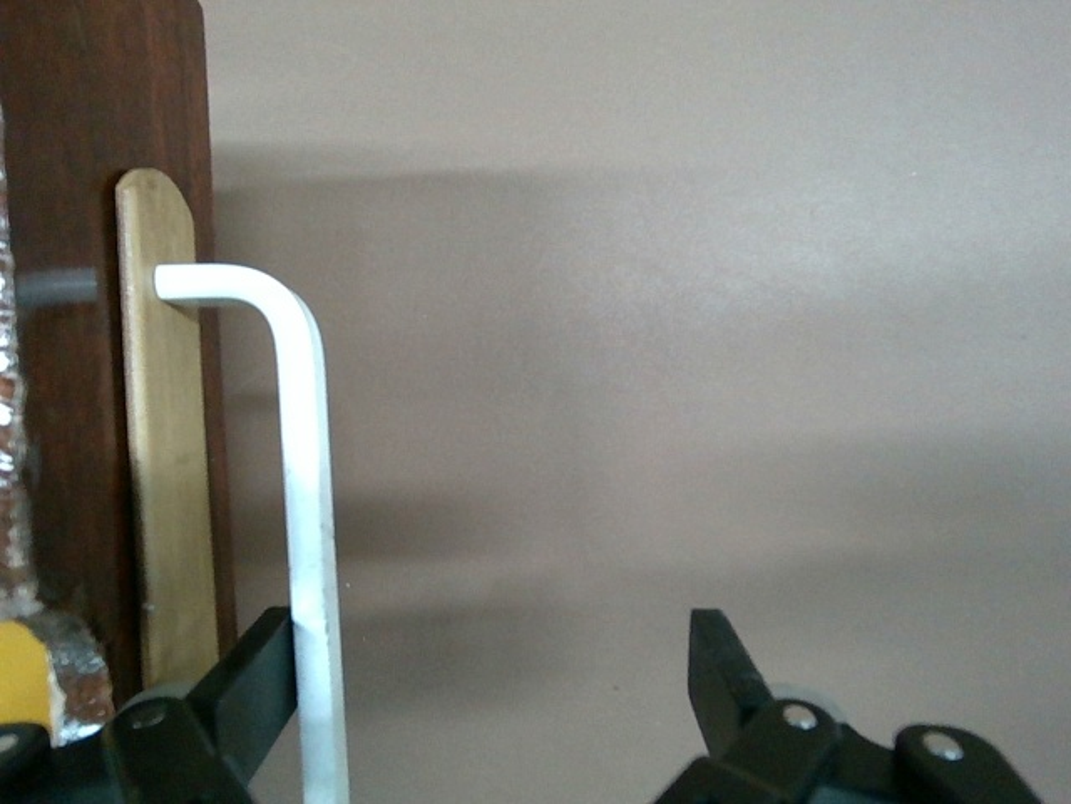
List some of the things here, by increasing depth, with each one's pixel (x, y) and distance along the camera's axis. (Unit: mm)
dark brown wooden board: [91, 92], 128 mm
white metal handle: [303, 406], 135 mm
light wooden strip: [166, 429], 140 mm

